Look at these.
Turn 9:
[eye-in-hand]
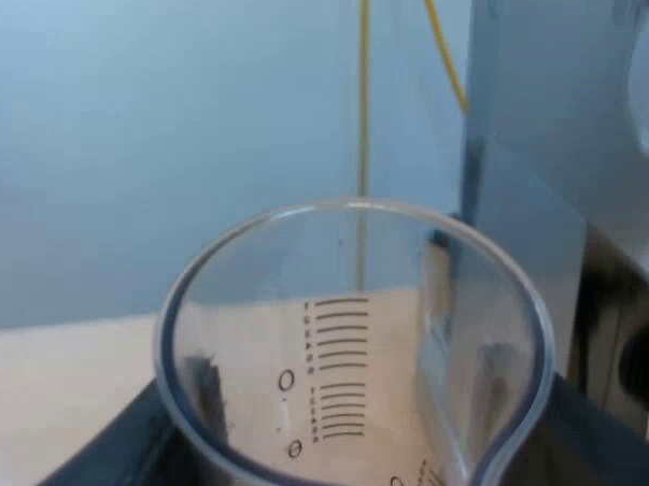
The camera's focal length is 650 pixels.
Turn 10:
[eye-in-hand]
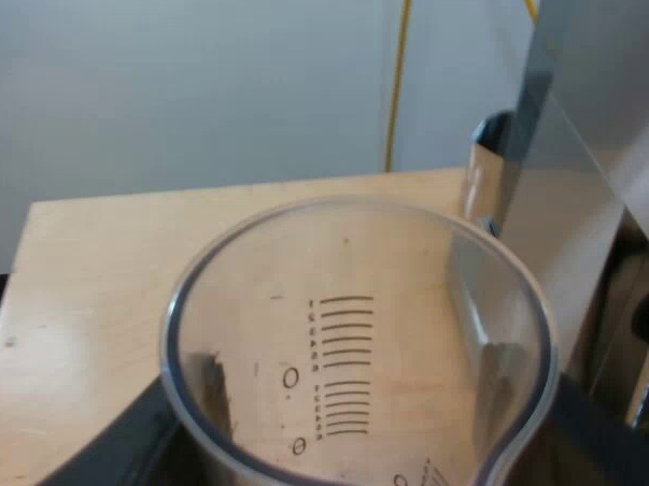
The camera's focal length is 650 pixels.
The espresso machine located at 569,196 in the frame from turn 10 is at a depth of 0.313 meters.
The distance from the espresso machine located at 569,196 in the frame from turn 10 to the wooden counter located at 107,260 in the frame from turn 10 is 0.388 meters.
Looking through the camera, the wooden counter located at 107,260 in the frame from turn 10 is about 0.555 meters away.
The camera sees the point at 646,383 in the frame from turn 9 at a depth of 0.223 meters.
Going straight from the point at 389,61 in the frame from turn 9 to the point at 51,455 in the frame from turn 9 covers 0.663 meters.
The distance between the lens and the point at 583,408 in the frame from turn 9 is 0.090 meters.
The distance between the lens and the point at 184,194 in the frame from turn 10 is 0.613 meters.
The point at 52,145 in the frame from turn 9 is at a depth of 0.818 meters.
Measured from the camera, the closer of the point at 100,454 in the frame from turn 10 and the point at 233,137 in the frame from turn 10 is the point at 100,454 in the frame from turn 10.
